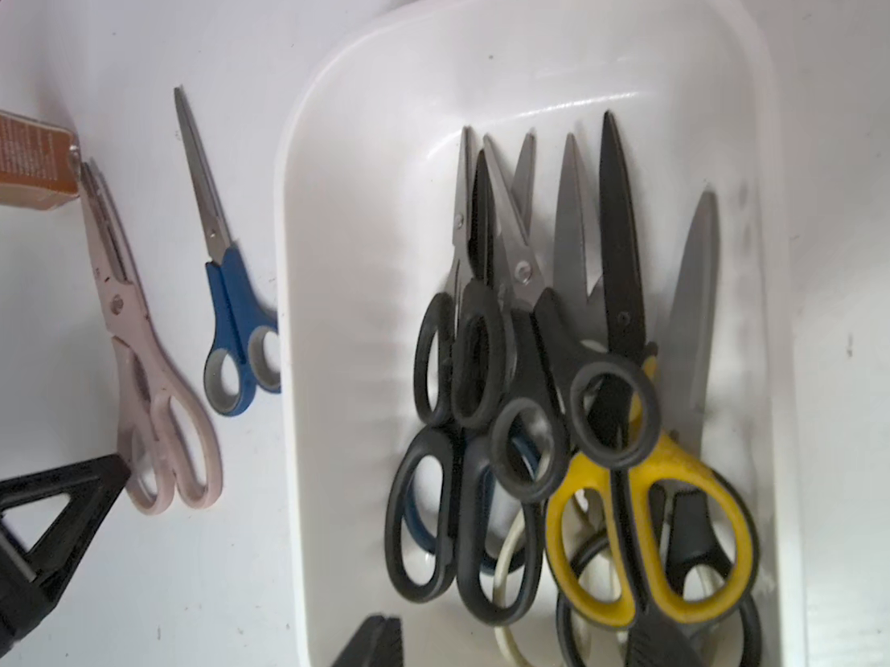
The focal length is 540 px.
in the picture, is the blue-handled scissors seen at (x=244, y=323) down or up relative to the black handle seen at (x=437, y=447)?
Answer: Up
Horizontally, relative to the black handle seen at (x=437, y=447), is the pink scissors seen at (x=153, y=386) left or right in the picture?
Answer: Left
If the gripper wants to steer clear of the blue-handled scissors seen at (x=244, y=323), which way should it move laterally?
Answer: Right
